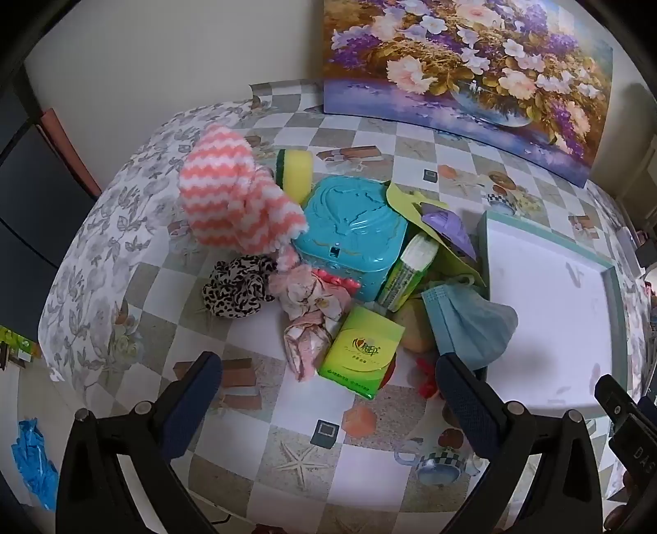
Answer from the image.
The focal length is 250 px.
The blue face mask at (468, 325) appears at a camera distance of 179 mm.
Along the camera's viewing axis, the green tissue pack at (361, 353) is 183 mm out.
Relative to the camera, the leopard scrunchie at (236, 290) sits at a depth of 226 mm.
In terms of distance to the camera, between the yellow sponge at (294, 171) and the pink floral cloth at (310, 316) the larger belongs to the pink floral cloth.
The camera sees the spot at (372, 386) at a depth of 173 mm.
